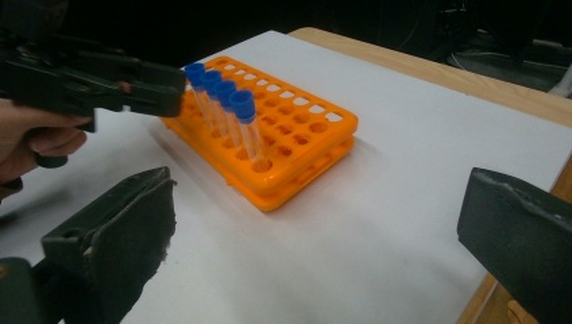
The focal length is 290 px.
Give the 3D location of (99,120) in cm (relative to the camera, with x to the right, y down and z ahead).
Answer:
(-26.6, -5.8, 41.6)

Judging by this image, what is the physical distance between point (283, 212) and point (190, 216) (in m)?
0.087

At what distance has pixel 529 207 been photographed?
0.067 metres

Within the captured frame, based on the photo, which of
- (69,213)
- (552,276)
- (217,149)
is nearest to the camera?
(552,276)

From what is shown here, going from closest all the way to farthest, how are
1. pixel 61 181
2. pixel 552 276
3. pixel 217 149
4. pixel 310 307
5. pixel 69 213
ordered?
pixel 552 276, pixel 310 307, pixel 217 149, pixel 69 213, pixel 61 181

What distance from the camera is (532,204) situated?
0.067 metres

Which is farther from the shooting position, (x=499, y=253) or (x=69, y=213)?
(x=69, y=213)

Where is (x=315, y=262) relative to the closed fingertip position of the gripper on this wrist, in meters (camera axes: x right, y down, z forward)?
(0.014, 0.072, 0.115)

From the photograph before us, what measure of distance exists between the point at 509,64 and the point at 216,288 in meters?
1.945

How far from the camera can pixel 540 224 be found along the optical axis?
0.212 ft

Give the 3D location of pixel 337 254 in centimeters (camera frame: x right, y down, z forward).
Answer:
(4.1, 7.3, 23.0)

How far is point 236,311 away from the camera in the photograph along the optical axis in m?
0.207

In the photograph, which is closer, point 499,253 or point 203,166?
point 499,253

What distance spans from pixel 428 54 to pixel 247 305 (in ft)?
5.412

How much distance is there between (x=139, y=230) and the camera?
2.83 inches

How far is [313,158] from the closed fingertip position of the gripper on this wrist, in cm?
14.3

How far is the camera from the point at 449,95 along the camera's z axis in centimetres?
36.9

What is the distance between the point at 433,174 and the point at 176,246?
24.4 cm

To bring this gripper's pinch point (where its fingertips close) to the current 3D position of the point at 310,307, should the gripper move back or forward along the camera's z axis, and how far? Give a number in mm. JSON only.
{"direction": "forward", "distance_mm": 91}

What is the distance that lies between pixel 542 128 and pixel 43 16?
1.528ft

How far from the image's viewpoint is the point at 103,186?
316 mm

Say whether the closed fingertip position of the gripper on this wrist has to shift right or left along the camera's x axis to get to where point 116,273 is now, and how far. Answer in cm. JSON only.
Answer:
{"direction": "left", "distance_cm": 4.6}

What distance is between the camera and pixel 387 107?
364mm

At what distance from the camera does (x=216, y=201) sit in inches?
11.13

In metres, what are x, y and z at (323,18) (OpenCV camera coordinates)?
(0.196, -0.746, 1.522)

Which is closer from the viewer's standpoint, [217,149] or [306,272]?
[306,272]

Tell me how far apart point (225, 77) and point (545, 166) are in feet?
1.148
